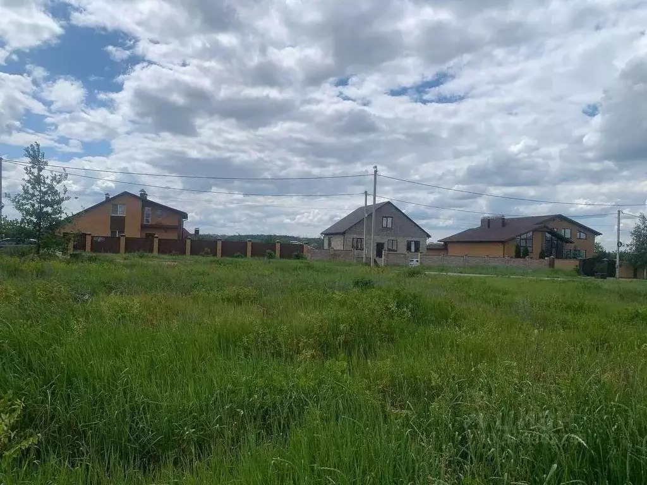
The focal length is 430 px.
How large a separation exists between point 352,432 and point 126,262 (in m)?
19.6

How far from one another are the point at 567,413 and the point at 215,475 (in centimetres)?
262

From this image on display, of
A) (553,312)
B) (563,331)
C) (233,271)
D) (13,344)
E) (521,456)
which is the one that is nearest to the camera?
(521,456)

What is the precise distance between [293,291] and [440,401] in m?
7.83

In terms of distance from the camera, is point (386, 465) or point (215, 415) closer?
point (386, 465)

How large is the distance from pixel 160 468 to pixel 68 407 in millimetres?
1283

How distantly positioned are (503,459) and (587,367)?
274 centimetres

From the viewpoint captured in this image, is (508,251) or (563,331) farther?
(508,251)

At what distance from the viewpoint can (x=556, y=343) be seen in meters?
6.46

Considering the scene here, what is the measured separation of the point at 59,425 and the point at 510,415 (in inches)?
150

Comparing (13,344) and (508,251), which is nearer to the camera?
(13,344)

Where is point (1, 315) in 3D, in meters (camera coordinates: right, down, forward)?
(-4.60, 1.04, 6.15)

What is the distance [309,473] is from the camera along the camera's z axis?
279 centimetres

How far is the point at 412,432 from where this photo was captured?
10.8 ft

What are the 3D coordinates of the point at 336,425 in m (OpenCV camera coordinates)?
(0.10, 1.45, 3.42)

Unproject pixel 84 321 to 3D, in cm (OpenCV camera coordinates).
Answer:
(-341, 113, 616)

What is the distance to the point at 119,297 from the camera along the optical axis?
8641 mm

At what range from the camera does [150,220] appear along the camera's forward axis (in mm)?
51188

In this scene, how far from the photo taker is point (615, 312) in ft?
33.5

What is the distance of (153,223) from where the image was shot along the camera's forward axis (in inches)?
2020

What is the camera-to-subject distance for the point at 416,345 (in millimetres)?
6105

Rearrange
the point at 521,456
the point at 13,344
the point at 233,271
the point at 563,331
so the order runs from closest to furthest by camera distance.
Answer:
1. the point at 521,456
2. the point at 13,344
3. the point at 563,331
4. the point at 233,271

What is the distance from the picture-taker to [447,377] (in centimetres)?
447
